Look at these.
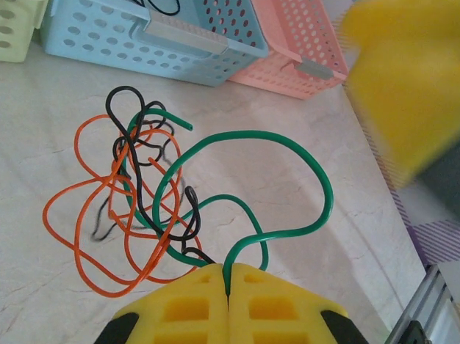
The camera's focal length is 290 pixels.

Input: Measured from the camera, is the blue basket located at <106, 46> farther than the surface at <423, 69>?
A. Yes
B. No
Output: A
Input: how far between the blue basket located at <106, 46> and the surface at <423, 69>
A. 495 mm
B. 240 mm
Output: B
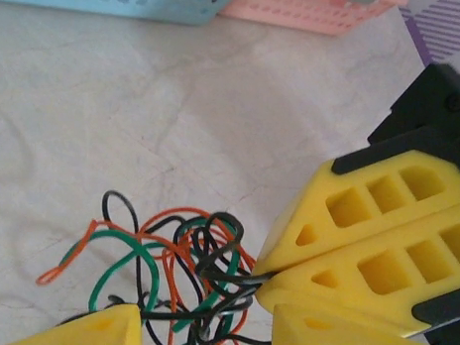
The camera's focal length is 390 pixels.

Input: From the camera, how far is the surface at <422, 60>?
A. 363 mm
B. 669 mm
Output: B
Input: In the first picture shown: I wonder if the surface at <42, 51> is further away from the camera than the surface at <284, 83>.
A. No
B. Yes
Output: A
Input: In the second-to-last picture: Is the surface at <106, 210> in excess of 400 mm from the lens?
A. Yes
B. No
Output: B
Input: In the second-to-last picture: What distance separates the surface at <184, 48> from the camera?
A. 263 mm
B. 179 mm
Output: A
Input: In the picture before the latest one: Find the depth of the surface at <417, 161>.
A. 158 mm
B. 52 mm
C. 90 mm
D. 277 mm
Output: C
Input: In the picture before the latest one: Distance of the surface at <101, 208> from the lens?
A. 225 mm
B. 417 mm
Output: A
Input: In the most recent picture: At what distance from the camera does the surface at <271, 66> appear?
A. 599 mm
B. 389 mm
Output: B
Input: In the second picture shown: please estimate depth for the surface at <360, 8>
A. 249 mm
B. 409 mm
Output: B
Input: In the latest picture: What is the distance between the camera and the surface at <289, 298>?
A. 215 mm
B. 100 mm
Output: B
